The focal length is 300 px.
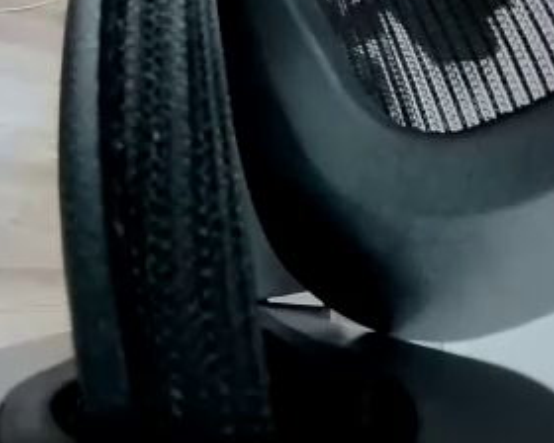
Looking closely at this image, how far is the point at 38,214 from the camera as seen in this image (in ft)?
2.835

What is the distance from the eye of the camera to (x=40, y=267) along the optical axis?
867 millimetres

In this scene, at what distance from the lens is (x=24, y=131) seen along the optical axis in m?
0.826

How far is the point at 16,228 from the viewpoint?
80.7 centimetres

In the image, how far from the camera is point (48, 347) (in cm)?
87.8

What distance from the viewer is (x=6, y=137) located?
77.8 cm

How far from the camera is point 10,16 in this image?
29.68 inches

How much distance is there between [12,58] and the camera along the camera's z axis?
0.777m
